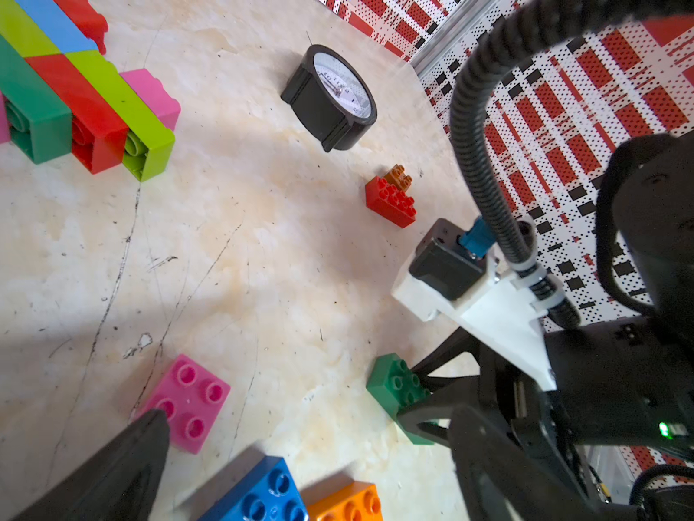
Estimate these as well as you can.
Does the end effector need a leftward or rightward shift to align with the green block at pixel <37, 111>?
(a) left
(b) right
a
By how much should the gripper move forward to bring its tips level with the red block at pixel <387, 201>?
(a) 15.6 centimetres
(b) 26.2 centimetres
b
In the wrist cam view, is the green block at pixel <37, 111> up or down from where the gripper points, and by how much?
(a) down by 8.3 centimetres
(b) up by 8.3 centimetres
b
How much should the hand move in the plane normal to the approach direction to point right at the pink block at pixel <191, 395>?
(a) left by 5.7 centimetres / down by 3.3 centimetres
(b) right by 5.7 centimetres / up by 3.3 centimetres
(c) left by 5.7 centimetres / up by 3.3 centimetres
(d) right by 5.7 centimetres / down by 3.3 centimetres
a
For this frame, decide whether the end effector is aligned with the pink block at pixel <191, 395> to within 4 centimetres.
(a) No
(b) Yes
a
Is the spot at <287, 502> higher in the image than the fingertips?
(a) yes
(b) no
b
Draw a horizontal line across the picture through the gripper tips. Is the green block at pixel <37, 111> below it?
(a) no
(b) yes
a
